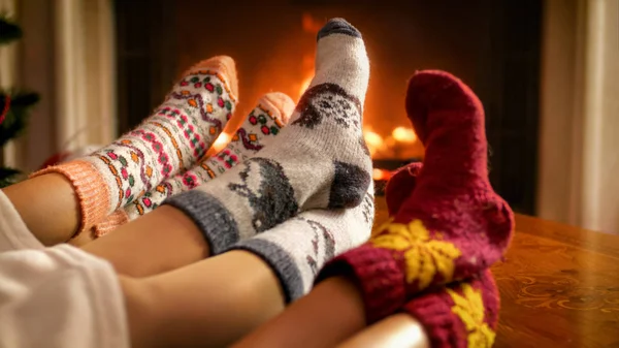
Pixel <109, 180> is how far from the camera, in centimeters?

Depth: 85.9cm.

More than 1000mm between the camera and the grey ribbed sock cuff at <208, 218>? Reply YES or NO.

NO

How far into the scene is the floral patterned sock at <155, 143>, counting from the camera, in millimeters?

Close to 977mm.

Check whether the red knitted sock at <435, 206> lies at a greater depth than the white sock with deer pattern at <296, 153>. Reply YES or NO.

NO

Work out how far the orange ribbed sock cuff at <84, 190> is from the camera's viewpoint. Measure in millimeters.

It's roughly 803mm from the lens.

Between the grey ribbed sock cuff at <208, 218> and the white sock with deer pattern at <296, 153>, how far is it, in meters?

Best guess: 0.163m.

